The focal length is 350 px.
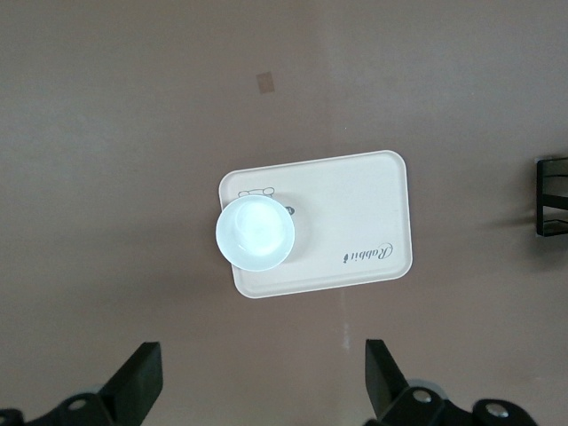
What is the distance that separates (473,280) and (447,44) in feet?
1.30

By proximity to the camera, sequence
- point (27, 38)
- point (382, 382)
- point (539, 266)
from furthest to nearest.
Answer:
point (539, 266) → point (27, 38) → point (382, 382)

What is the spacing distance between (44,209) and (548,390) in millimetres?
965

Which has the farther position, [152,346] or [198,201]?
[198,201]

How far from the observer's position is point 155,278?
1.941 ft

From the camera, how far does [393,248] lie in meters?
0.59

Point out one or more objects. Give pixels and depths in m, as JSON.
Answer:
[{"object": "bowl", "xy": [256, 234], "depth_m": 0.565}, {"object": "rack", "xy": [550, 196], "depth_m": 0.556}, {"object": "tray", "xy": [355, 204], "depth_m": 0.575}]

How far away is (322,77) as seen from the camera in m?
0.54

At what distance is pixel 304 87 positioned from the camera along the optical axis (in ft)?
1.77

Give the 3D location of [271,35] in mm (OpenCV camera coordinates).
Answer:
(-24, -278, 524)

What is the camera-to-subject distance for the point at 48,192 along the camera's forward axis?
56.0cm

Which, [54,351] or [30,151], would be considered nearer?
[30,151]

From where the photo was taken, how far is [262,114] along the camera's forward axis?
0.55 m

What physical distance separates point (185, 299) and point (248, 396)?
0.22 m

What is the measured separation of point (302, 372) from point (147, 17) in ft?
2.12

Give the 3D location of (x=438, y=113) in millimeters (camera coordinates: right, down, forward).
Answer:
(245, -167, 551)

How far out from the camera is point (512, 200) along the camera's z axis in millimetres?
580

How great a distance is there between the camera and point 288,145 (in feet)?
1.82
